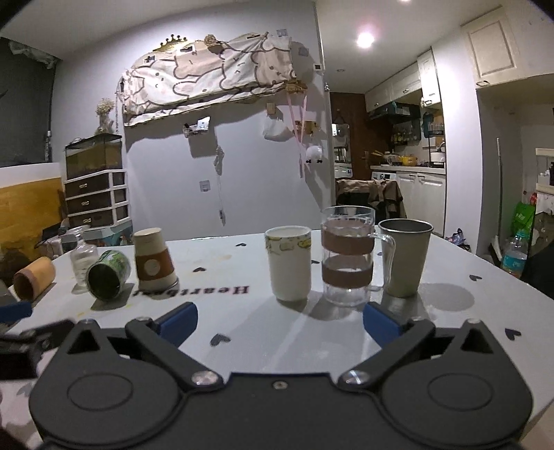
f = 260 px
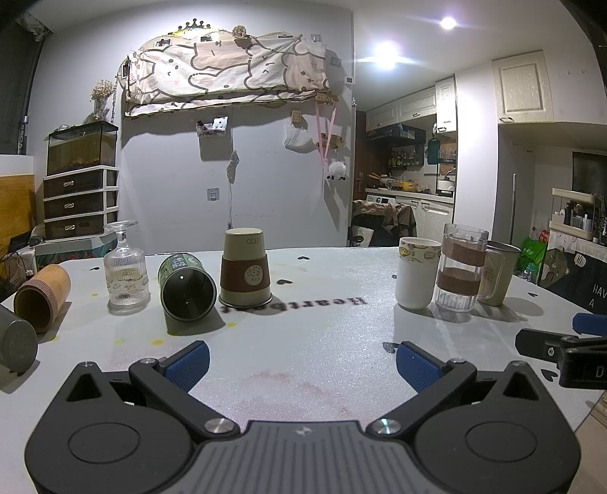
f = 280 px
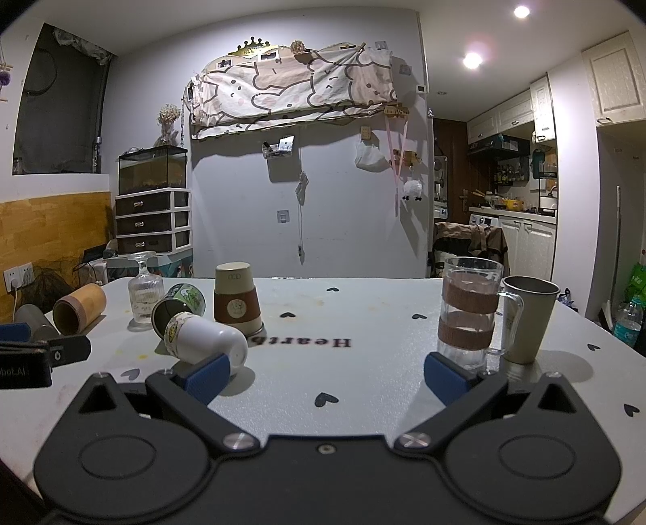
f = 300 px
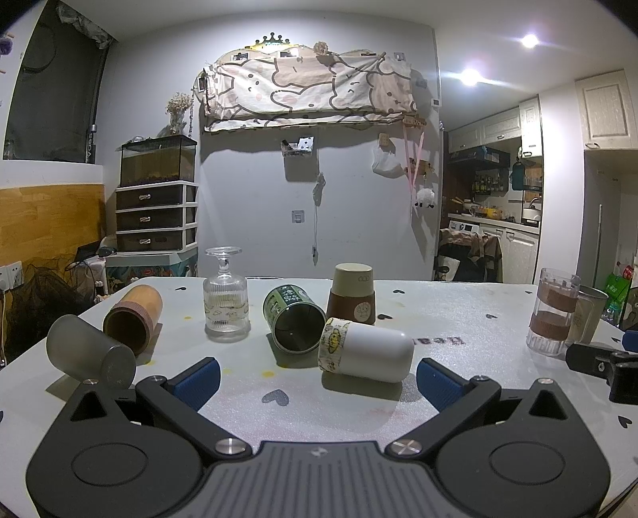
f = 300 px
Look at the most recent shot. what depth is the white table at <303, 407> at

0.28 m, roughly.

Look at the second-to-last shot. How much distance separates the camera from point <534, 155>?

Point <534, 155> sits about 2.25 m away.

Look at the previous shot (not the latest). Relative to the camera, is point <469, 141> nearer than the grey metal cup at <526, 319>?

No

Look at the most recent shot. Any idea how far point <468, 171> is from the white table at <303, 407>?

approx 3.80 m

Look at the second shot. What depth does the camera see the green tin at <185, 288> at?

Approximately 0.33 m.

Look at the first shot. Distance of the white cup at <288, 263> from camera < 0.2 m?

No

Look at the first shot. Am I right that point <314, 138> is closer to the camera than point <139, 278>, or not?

No

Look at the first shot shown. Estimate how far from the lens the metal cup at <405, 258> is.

Close to 0.31 m.

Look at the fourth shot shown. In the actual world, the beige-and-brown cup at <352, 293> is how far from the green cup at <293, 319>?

I'd say 0.09 m.

